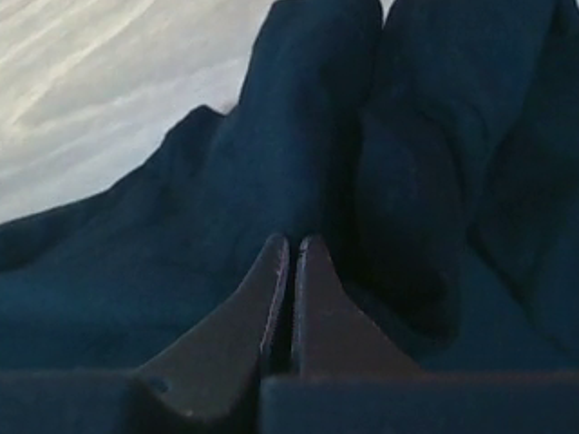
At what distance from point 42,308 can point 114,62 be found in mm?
109

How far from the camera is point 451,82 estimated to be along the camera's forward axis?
22.8 cm

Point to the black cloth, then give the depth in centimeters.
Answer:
(104, 263), 29.0 centimeters

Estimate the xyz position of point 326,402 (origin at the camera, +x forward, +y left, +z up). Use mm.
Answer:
(35, -2, -9)

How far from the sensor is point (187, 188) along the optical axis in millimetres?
290

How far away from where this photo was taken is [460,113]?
0.223 metres

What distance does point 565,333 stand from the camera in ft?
0.788

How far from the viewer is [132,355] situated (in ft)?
0.945

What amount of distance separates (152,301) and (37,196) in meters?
0.095

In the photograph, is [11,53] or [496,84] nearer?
[496,84]

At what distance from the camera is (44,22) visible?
12.73 inches

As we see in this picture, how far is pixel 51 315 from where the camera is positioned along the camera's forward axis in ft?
0.963

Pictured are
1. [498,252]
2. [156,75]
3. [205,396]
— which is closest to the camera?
[205,396]

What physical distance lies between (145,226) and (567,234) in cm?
16.2

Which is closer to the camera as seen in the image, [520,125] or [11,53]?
[520,125]

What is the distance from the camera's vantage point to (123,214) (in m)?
0.299

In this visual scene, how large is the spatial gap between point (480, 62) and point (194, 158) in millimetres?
123

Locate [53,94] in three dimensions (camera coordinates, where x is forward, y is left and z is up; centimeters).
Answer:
(32.5, 10.7, 5.6)
